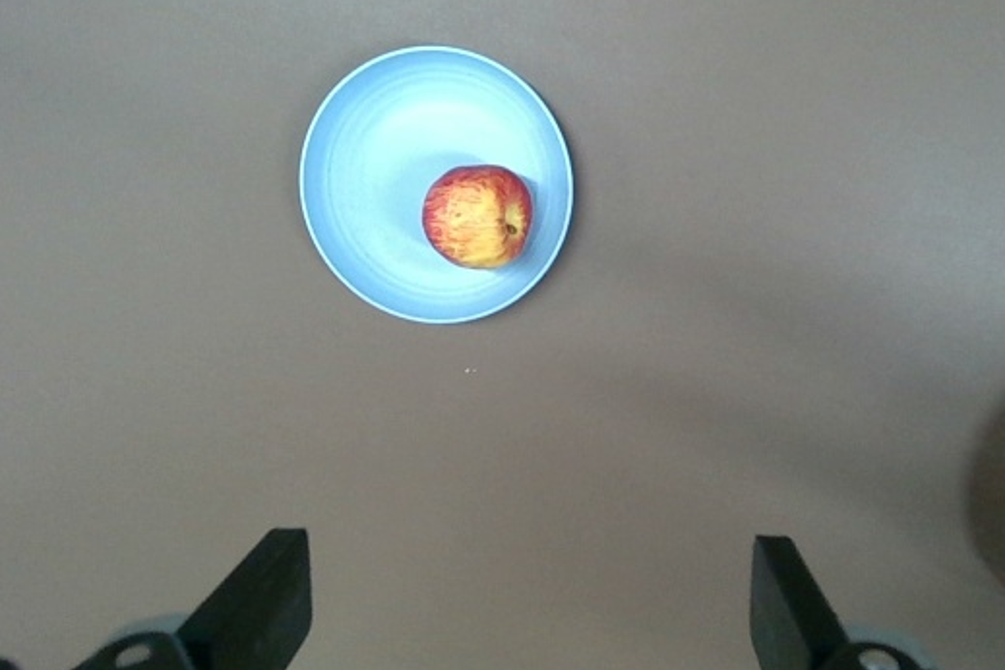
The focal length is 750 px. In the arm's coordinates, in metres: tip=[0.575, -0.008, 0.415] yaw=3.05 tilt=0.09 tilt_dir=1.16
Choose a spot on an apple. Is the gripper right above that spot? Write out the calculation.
Apple: at (477, 210)
Where the gripper would land: (581, 280)
Gap right in the image ~ -0.066 m
Gap up in the image ~ 0.060 m
Image right, in the arm's axes = (cos(yaw), sin(yaw)) = (cos(3.05), sin(3.05)) = (-0.996, 0.091)
Image up, in the arm's axes = (-sin(yaw), cos(yaw)) = (-0.091, -0.996)
Move = gap right * image right + gap up * image up = -0.066 * (-0.996, 0.091) + 0.060 * (-0.091, -0.996) = (0.060, -0.066) m
New position = tip + move = (0.575, -0.008) + (0.060, -0.066) = (0.635, -0.074) m
Length of the move = sqrt(0.060**2 + (-0.066)**2) = 0.089 m
Lined up (within 0.02 m)? 0.089 >= 0.02, so no
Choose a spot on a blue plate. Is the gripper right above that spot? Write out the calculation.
Blue plate: at (415, 113)
Where the gripper would land: (581, 280)
Gap right in the image ~ -0.119 m
Gap up in the image ~ 0.128 m
Image right, in the arm's axes = (cos(yaw), sin(yaw)) = (cos(3.05), sin(3.05)) = (-0.996, 0.091)
Image up, in the arm's axes = (-sin(yaw), cos(yaw)) = (-0.091, -0.996)
Move = gap right * image right + gap up * image up = -0.119 * (-0.996, 0.091) + 0.128 * (-0.091, -0.996) = (0.107, -0.138) m
New position = tip + move = (0.575, -0.008) + (0.107, -0.138) = (0.682, -0.146) m
Length of the move = sqrt(0.107**2 + (-0.138)**2) = 0.175 m
Lined up (within 0.02 m)? 0.175 >= 0.02, so no
